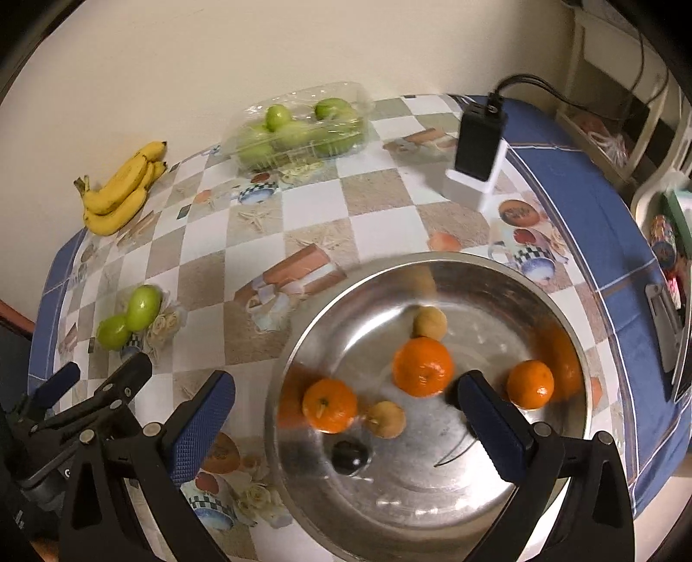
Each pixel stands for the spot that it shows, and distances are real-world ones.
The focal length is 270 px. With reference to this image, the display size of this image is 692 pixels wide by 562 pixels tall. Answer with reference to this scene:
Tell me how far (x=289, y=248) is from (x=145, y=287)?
0.164 metres

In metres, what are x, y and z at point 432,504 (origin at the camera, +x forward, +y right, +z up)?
(0.138, 0.063, -0.147)

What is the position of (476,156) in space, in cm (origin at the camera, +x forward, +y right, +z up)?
(18.7, 11.5, 12.3)

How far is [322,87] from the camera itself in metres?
0.291

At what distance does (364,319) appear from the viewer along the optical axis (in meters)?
0.194

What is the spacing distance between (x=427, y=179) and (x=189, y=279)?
27.6 cm

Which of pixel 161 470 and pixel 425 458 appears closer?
pixel 161 470

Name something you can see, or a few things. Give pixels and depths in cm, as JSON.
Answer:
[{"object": "dark fruit", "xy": [348, 454], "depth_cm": 14.9}, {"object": "white block", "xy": [467, 189], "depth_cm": 21.5}, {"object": "steel bowl", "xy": [432, 263], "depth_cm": 18.0}]

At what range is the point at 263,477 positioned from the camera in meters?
0.163

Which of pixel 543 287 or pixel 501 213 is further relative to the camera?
pixel 501 213

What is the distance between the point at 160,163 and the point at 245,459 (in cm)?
48.5

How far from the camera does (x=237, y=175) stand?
1.008ft

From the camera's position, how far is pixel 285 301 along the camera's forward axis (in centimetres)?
21.9

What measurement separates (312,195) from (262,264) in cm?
9.2

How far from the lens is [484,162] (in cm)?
18.8

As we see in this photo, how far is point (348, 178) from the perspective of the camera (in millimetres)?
268

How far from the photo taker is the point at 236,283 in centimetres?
23.5
